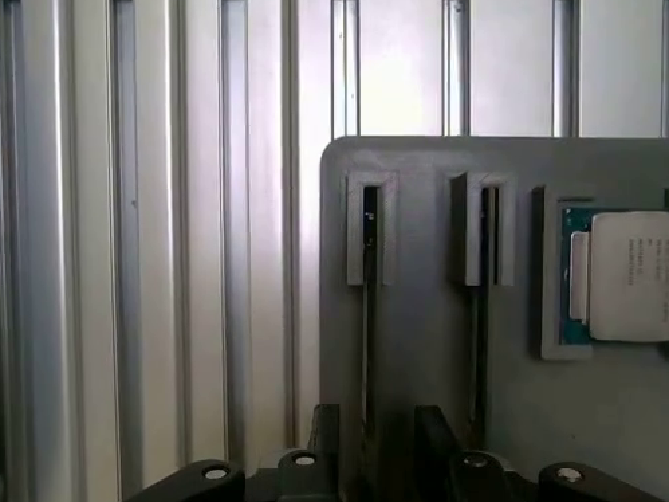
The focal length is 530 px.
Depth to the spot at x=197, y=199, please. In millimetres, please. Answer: It's roughly 192 millimetres from the lens.
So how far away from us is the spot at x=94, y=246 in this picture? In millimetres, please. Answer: Roughly 192 millimetres from the viewpoint.
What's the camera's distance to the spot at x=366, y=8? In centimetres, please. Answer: That's 18.9 centimetres.
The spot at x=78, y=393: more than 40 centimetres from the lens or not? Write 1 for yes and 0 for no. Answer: 0
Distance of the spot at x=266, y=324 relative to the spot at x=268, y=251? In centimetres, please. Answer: Best guess: 2.6 centimetres.
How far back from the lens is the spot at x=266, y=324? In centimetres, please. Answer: I'd estimate 19.2 centimetres.
